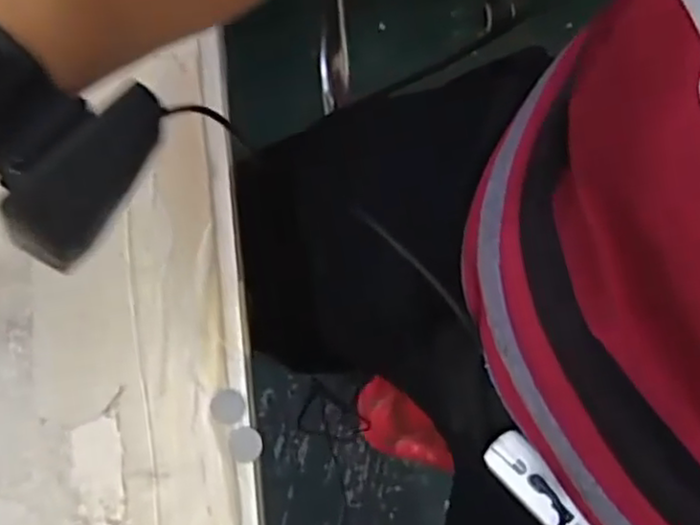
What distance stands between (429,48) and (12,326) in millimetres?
1022

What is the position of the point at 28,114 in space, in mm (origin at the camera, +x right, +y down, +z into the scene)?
(-107, -49, 226)

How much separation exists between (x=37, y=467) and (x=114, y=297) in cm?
9.1

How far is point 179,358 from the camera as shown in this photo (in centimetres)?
35.4

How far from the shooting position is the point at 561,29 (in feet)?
4.03

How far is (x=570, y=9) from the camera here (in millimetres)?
1201

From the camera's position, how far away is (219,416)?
1.155 ft

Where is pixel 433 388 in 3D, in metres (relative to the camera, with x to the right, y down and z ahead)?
(0.058, 0.088, 0.478)

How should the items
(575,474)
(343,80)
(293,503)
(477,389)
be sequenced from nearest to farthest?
(575,474) → (477,389) → (293,503) → (343,80)

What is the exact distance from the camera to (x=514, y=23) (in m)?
1.22

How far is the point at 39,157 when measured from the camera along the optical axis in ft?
0.76

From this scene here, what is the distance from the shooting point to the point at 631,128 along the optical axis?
0.861 ft

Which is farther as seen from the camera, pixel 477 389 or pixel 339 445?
pixel 339 445

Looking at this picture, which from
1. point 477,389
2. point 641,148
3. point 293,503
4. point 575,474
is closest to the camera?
point 641,148

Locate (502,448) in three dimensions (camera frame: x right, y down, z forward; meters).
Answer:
(0.084, 0.102, 0.375)

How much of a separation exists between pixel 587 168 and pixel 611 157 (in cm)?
1.0

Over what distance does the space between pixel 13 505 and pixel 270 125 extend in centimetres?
87.6

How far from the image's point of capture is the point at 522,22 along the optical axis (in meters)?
1.22

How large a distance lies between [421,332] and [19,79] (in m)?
0.32

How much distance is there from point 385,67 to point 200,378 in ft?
3.18

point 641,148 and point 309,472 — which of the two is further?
point 309,472

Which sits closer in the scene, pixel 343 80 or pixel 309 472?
pixel 309 472

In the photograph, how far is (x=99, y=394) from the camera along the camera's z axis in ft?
1.15
